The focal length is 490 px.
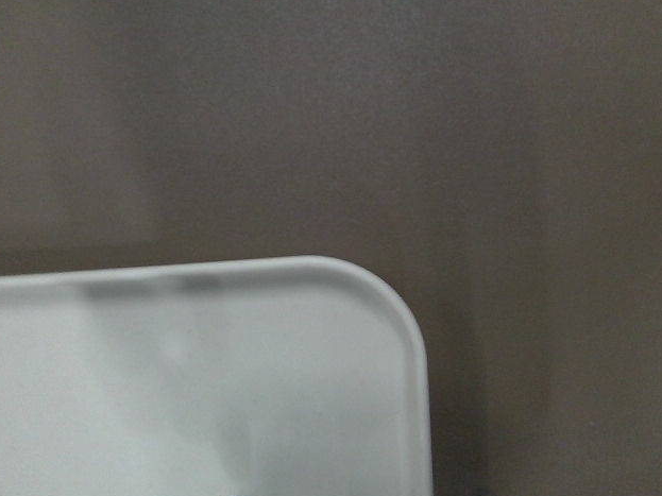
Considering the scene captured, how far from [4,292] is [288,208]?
99 millimetres

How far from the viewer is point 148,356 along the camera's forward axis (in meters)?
0.163

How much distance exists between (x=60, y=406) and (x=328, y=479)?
94 mm

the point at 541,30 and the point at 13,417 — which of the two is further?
the point at 13,417

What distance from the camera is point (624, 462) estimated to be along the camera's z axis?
16.2cm

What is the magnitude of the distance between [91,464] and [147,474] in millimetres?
20

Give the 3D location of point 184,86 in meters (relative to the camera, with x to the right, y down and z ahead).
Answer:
(-0.046, -0.051, 0.154)

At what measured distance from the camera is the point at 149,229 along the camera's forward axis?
16.0cm

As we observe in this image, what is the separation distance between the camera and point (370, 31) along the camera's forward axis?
5.86 inches

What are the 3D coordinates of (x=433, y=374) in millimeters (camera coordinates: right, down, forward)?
(34, 42, 162)

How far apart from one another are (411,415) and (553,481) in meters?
0.054

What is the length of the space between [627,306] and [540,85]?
0.075 m

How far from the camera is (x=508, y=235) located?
15.5 centimetres

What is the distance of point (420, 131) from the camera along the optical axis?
0.152 metres

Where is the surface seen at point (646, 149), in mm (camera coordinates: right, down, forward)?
(96, -30, 150)

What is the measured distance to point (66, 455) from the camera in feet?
0.550

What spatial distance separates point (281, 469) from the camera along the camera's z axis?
0.539 ft

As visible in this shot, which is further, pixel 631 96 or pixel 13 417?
pixel 13 417

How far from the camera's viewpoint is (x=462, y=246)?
0.156 m

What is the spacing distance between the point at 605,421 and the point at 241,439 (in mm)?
120
